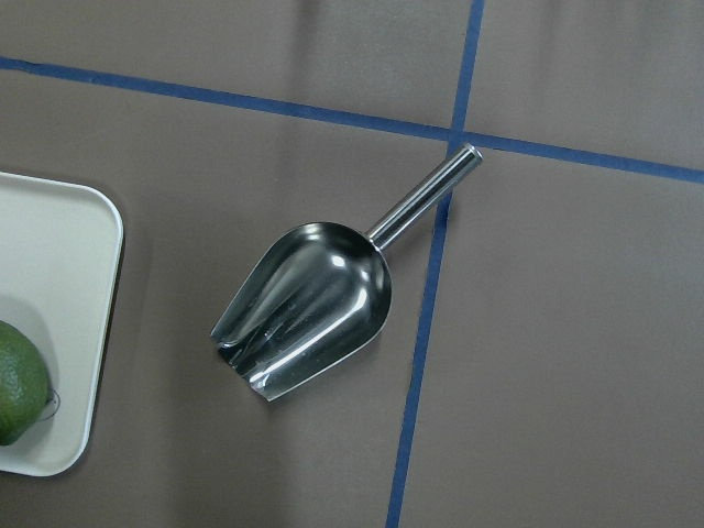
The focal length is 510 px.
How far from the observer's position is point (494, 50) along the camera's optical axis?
0.397 m

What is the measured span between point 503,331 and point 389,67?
8.85 inches

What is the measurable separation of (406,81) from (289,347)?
22.2 cm

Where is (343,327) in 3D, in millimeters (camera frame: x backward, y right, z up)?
(-371, -7, -47)

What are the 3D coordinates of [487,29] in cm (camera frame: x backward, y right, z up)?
(-39.7, 10.5, 18.2)

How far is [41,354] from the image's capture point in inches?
15.47

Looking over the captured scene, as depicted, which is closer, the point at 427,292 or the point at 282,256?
the point at 282,256

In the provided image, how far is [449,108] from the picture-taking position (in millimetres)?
397

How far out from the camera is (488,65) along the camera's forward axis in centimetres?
39.7

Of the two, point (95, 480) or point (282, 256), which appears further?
point (95, 480)

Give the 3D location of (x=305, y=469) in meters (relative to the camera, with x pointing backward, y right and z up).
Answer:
(-0.400, -0.038, -0.163)

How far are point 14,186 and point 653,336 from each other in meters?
0.512

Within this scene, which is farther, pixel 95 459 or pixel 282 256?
pixel 95 459

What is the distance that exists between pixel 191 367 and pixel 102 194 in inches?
5.88

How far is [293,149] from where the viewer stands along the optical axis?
1.301ft

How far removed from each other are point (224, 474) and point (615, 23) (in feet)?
1.536

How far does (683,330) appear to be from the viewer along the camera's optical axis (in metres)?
0.401

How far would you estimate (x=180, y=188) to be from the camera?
396 mm

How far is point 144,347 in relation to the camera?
39.7 cm

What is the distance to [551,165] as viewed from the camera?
39.8 centimetres

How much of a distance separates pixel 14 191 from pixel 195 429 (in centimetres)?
23.1
